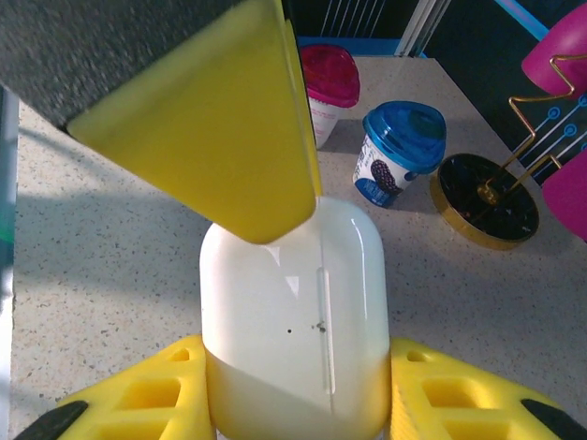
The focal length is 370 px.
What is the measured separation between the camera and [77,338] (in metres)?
0.311

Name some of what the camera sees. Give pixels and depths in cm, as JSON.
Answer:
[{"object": "charging case", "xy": [295, 315], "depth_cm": 7.8}]

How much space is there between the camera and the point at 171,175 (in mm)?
56

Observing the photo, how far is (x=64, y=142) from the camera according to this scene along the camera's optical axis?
423 mm

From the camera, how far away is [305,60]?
43.8cm

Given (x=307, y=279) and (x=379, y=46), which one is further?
(x=379, y=46)

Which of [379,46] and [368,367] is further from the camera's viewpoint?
[379,46]

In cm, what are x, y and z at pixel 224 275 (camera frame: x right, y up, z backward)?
(-1.5, -1.2, -8.2)

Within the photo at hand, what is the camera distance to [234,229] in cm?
7.3

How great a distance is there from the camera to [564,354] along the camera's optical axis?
41.2cm

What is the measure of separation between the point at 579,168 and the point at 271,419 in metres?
0.353

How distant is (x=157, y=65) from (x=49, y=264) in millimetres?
370

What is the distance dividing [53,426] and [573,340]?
0.534m

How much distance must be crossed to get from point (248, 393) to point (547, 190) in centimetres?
36.5

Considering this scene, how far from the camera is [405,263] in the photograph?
1.422 ft

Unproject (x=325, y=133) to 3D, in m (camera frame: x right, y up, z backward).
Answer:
(0.041, 0.113, -0.478)

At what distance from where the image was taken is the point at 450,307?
0.413m

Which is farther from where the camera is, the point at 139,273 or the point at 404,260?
the point at 404,260
